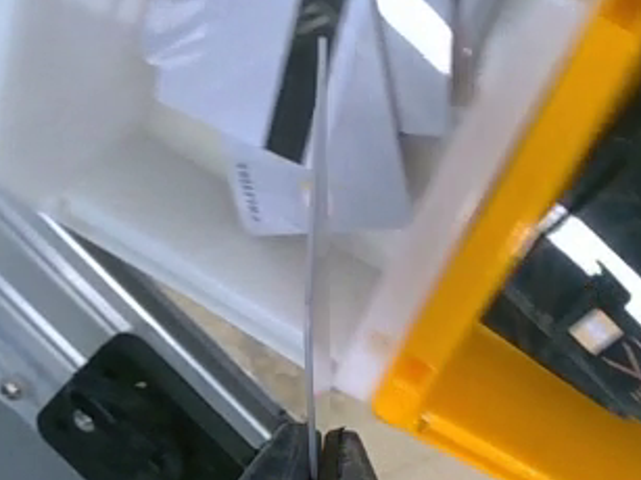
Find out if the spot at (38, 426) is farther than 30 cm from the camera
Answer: Yes.
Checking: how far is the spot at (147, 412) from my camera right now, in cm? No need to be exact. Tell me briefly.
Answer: Around 34 cm.
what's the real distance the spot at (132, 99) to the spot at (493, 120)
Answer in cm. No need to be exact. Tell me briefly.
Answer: I'd say 13 cm.
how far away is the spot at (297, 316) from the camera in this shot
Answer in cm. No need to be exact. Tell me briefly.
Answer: Estimated at 25 cm.
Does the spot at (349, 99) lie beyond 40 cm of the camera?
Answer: No.
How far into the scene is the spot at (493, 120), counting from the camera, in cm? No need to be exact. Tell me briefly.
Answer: Approximately 17 cm.
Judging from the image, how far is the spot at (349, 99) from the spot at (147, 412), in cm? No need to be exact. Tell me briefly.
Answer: I'd say 16 cm.
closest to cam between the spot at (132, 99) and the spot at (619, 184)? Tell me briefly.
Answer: the spot at (619, 184)
